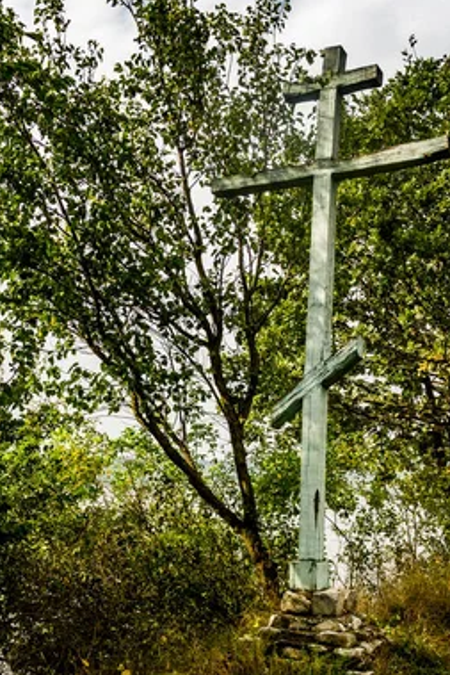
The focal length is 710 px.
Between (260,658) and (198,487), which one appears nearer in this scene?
(260,658)

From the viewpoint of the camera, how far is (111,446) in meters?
10.3

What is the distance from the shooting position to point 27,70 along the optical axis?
405 centimetres

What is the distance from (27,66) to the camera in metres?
4.03

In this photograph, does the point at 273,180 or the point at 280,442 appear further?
the point at 280,442

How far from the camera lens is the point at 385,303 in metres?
13.1

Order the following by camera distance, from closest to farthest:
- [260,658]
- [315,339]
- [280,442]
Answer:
[260,658]
[315,339]
[280,442]

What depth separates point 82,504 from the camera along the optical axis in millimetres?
8220

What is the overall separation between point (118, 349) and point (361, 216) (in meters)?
4.85

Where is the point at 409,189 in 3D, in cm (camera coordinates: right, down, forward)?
(337, -268, 1314)

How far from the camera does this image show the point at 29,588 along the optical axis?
239 inches

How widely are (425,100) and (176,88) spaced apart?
23.0 feet

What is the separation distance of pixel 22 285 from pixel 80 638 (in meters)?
3.89

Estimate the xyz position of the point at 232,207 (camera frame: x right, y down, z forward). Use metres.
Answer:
(0.09, -1.59, 8.84)

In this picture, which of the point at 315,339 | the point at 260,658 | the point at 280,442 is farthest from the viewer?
the point at 280,442

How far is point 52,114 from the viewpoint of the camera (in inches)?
202

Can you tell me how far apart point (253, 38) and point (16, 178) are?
348cm

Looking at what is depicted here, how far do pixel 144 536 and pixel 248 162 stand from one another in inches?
184

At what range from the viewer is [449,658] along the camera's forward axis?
575 cm

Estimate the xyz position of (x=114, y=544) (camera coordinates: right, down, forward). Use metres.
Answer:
(-1.15, 2.15, 7.29)

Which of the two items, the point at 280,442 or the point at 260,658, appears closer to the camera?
the point at 260,658

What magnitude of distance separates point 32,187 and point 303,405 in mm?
4155

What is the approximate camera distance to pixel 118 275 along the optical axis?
8.14 metres
